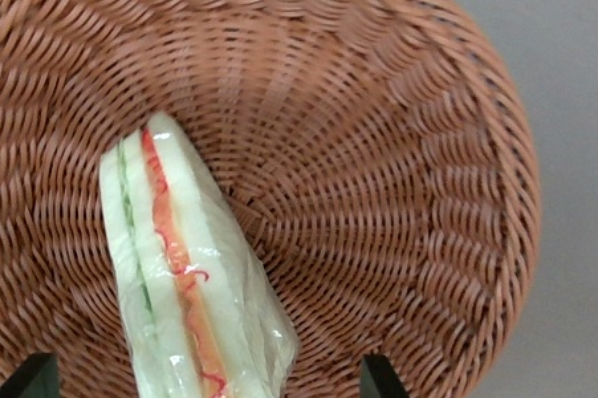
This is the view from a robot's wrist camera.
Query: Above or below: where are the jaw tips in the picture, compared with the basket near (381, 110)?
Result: Below.
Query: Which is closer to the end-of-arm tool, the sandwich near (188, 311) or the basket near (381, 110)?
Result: The sandwich.
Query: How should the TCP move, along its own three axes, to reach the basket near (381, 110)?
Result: 7.8 cm to the right / 7.9 cm up / 10.9 cm forward.
